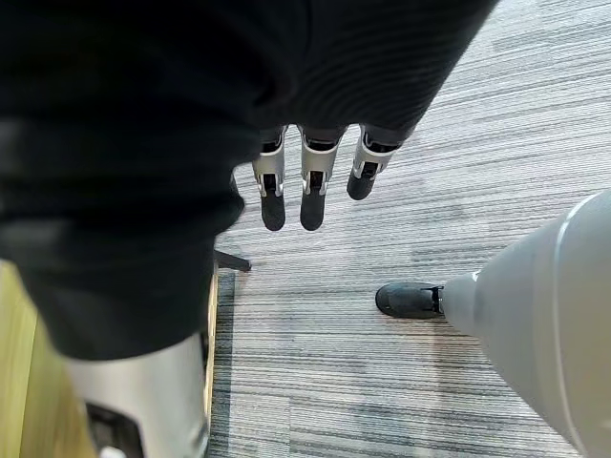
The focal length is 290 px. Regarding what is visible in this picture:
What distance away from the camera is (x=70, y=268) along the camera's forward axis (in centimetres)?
4.4

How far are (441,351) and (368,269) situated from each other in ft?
0.620

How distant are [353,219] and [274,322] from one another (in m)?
0.278

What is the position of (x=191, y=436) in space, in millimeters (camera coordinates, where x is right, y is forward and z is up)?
(-23, 63, -43)

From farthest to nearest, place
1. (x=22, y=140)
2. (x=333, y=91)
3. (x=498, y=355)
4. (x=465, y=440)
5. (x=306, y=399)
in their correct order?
1. (x=306, y=399)
2. (x=465, y=440)
3. (x=498, y=355)
4. (x=333, y=91)
5. (x=22, y=140)

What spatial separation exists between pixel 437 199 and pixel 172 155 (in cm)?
59.2

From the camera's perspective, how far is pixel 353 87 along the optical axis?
6.6 cm

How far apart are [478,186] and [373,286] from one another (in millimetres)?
270

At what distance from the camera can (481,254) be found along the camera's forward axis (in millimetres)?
513

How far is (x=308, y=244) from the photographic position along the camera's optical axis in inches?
24.89

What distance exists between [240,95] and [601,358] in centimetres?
15.5

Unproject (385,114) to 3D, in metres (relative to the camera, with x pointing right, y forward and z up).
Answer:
(0.024, 0.078, 0.034)

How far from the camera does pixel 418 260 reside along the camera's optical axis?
0.547 metres

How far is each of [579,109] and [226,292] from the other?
0.778 m

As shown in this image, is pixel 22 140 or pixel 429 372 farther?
pixel 429 372

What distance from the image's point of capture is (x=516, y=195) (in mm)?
512

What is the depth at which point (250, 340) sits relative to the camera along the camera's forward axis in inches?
25.02

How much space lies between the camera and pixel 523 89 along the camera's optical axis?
541 millimetres

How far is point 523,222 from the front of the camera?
1.640ft

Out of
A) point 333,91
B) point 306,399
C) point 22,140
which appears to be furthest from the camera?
point 306,399

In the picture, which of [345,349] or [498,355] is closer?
[498,355]

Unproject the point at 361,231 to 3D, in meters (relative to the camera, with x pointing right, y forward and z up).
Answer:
(0.132, 0.597, 0.018)
